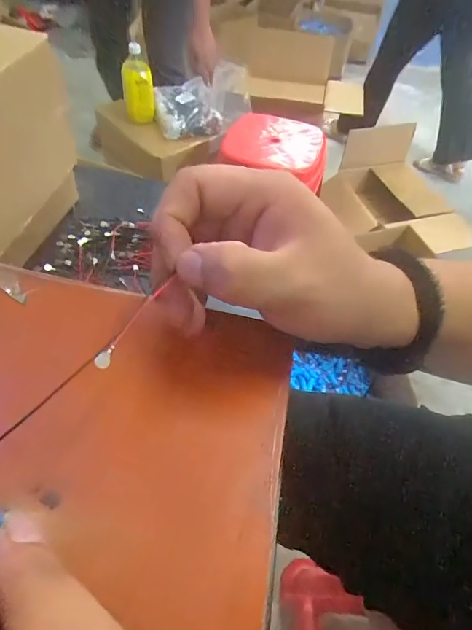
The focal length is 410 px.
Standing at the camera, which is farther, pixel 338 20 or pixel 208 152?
pixel 338 20

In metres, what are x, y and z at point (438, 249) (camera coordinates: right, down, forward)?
(0.689, -0.221, 1.378)

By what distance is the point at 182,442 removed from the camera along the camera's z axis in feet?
0.633

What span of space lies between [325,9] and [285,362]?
2.297 m

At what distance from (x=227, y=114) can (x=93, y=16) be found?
0.700m

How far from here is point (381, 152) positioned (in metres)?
1.503

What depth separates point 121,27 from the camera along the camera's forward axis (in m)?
1.430

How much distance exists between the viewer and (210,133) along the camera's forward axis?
45.33 inches

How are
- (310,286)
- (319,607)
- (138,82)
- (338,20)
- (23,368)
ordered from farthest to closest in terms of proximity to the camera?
1. (338,20)
2. (138,82)
3. (319,607)
4. (23,368)
5. (310,286)

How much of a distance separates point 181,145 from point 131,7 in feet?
1.978

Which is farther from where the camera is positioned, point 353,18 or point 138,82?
point 353,18

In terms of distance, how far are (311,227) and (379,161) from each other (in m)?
1.563

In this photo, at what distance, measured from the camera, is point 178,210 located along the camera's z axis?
0.169 metres

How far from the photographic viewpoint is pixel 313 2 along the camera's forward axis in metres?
1.885

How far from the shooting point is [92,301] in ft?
0.728

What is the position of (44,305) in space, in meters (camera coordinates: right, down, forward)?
(-0.103, -0.005, 0.219)

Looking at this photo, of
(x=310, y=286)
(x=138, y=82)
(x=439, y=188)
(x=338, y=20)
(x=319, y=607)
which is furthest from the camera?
(x=338, y=20)

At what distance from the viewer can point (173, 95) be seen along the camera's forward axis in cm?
121.3

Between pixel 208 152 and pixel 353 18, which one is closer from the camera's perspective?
pixel 208 152

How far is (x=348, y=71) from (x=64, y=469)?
8.231 ft

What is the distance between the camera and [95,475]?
0.174 metres

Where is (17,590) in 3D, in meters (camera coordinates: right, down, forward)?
(-0.059, 0.074, 0.110)
